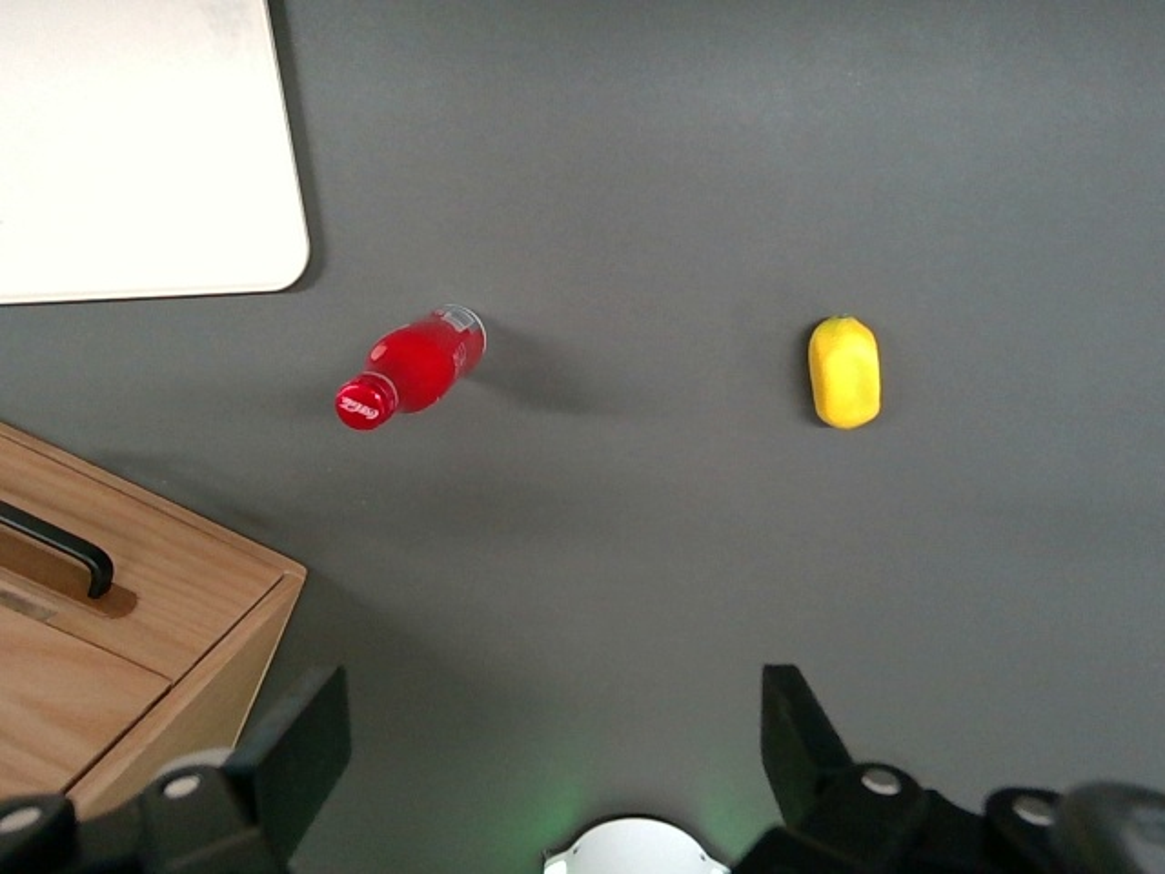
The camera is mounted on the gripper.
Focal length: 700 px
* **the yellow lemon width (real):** 5 cm
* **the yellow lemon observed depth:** 48 cm
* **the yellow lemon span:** 8 cm
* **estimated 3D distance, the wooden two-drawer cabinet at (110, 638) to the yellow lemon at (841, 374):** 52 cm
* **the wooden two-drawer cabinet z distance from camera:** 46 cm
